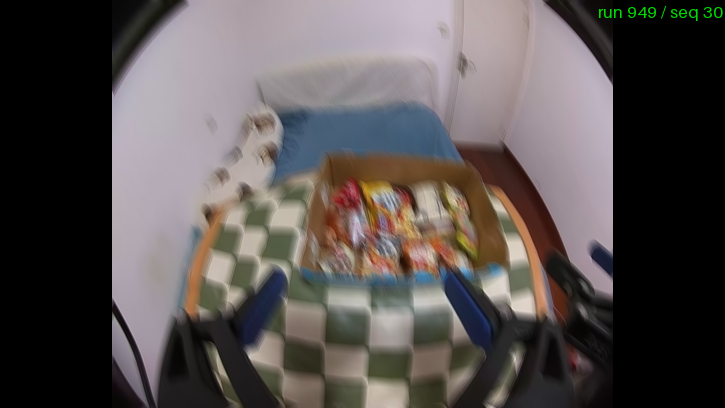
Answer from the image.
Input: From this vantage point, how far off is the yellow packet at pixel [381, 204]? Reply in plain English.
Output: Roughly 40.3 cm.
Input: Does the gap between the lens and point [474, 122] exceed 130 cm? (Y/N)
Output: Y
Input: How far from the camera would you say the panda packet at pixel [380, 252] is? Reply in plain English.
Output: The camera is 33.2 cm from the panda packet at pixel [380, 252].
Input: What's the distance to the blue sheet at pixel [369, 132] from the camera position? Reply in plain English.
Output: Its depth is about 127.8 cm.
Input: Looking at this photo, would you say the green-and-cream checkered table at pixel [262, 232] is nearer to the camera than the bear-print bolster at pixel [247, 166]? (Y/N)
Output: Y
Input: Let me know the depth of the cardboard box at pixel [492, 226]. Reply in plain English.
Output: It's about 31.8 cm away.
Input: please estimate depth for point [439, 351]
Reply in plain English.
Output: 27.4 cm from the camera.
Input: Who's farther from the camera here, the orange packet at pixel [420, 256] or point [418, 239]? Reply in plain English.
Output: Point [418, 239] is farther.
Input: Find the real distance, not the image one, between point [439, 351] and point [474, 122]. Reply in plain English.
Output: My estimate is 221.2 cm.
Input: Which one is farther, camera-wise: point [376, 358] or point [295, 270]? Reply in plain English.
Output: Point [295, 270], it's more distant.
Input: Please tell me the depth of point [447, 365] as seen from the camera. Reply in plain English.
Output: 25.7 cm from the camera.
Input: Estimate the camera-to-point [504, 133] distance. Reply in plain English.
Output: Its depth is about 174.7 cm.
